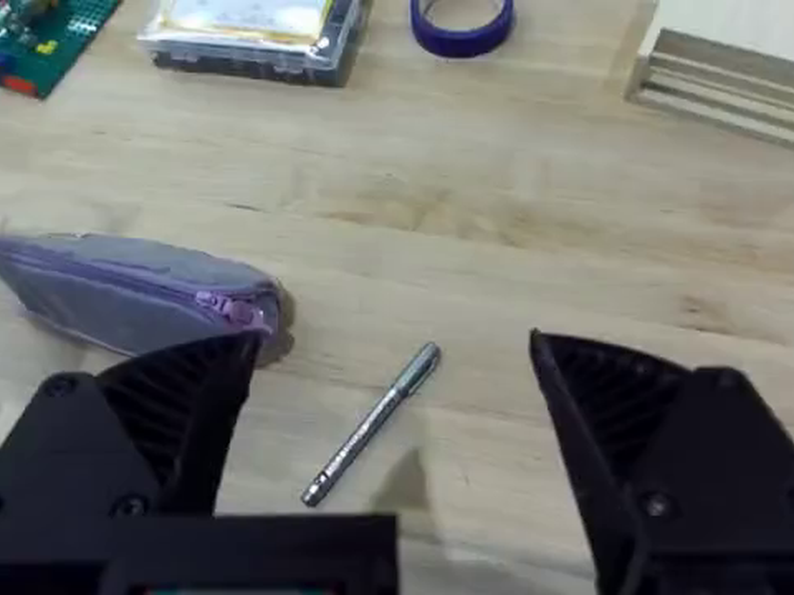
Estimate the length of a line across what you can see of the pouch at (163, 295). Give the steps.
Physical size ~ 19.7 cm
Edge pixels: (17, 295), (280, 295)
Size in the image = 280 - 17 = 263 px
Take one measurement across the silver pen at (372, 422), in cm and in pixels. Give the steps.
Physical size ~ 14.1 cm
Edge pixels: (304, 502), (437, 347)
Size in the image = sqrt((437 - 304)**2 + (502 - 347)**2) = 204 px
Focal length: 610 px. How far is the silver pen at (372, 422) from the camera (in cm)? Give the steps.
Distance = focal length * physical size / size in the image = 610 * 14.1 / 204 = 42.2 cm
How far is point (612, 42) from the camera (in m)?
0.551
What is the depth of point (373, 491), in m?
0.414
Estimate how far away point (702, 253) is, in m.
0.460
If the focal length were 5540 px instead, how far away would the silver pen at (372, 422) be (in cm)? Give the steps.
Distance = focal length * physical size / size in the image = 5540 * 14.1 / 204 = 382.9 cm
